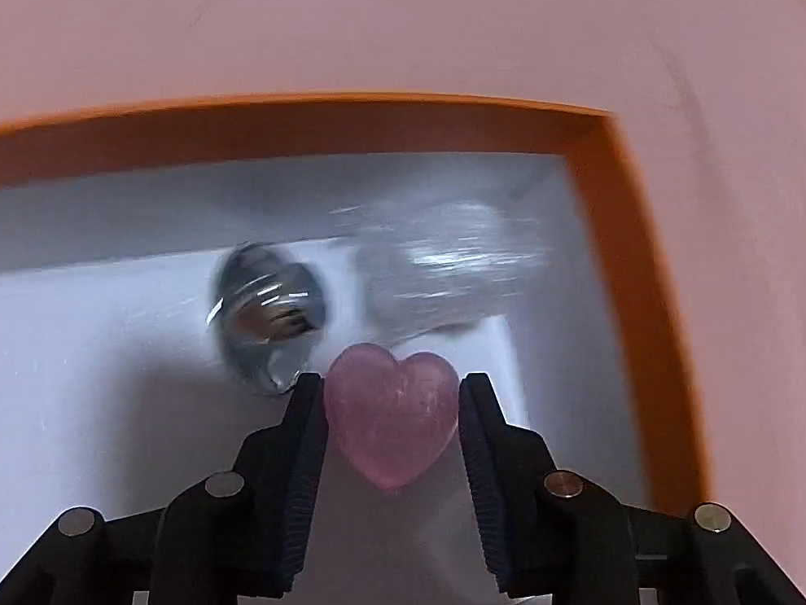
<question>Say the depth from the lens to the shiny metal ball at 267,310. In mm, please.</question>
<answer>Roughly 126 millimeters.</answer>
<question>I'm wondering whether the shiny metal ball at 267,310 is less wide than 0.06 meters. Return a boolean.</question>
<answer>True</answer>
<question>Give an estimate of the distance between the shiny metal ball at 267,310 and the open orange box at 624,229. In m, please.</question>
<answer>They're about 0.088 meters apart.</answer>
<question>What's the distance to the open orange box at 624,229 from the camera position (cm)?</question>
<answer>Depth: 10.0 centimeters.</answer>
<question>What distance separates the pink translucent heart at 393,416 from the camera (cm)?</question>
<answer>11.9 centimeters, roughly.</answer>
